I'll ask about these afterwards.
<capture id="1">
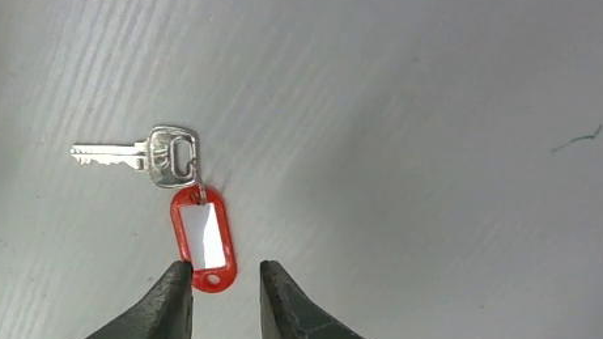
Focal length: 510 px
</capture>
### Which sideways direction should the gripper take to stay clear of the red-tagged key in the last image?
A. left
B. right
B.

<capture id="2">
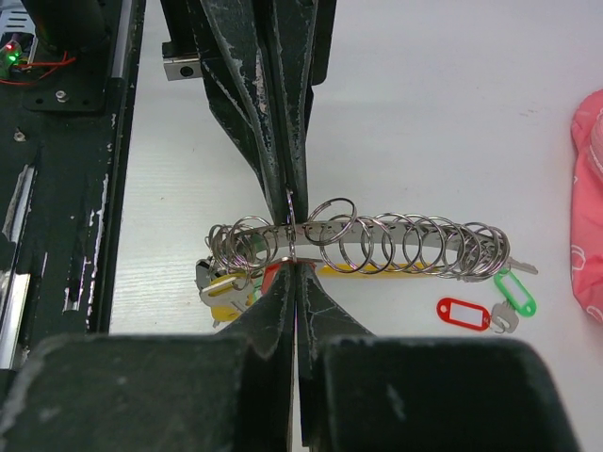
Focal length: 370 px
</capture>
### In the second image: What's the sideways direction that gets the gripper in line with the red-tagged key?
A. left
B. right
B.

